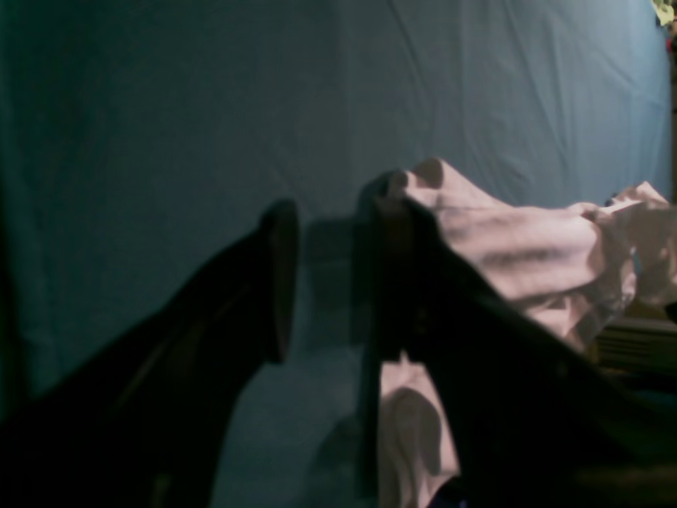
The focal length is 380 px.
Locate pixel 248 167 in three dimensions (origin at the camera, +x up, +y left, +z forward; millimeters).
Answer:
(39, 40, 174)

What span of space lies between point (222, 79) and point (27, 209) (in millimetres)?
89

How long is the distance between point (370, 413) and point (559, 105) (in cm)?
41.2

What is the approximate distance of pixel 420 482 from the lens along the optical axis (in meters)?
0.229

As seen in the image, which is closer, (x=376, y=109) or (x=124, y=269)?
(x=124, y=269)

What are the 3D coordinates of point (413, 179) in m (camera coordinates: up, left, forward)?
(0.047, -0.048, 0.242)

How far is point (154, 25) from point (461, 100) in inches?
8.76

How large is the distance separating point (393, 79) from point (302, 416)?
0.204 meters

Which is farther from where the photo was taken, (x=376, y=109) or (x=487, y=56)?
(x=487, y=56)

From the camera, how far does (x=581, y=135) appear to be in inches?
19.23

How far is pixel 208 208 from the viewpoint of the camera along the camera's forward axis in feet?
0.533

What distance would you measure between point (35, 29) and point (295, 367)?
0.164 m

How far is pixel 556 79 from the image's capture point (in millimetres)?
428

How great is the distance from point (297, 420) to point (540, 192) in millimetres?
347

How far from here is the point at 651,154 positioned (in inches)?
32.63

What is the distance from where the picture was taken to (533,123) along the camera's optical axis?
385 millimetres

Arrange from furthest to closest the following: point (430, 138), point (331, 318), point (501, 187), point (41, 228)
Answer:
point (501, 187)
point (430, 138)
point (331, 318)
point (41, 228)

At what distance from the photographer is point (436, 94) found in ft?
0.886

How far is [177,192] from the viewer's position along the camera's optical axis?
0.504 feet

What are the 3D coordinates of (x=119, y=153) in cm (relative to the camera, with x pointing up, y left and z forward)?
(3.6, 7.9, 14.0)

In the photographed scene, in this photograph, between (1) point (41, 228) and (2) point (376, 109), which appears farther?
(2) point (376, 109)

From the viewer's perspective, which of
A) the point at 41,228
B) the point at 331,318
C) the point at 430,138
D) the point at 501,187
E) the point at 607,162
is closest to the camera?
the point at 41,228

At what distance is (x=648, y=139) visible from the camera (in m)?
0.802
